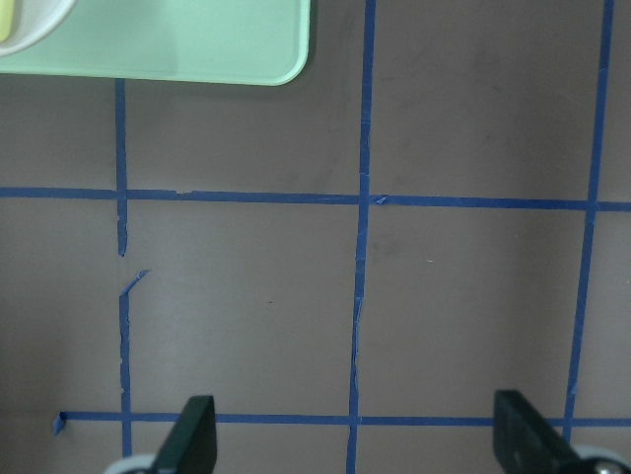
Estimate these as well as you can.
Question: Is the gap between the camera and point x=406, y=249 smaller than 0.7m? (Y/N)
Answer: Y.

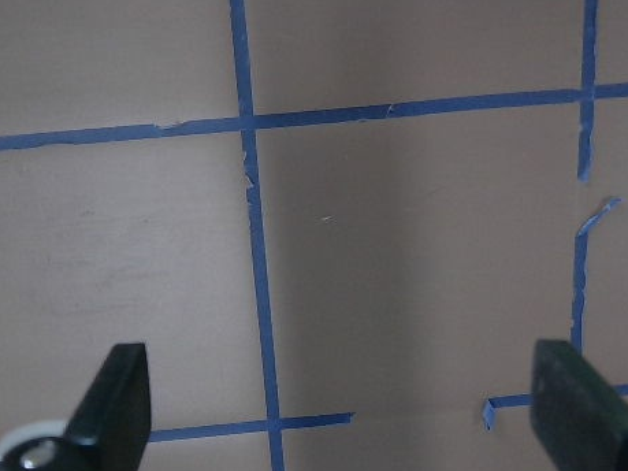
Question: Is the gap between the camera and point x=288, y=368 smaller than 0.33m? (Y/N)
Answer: N.

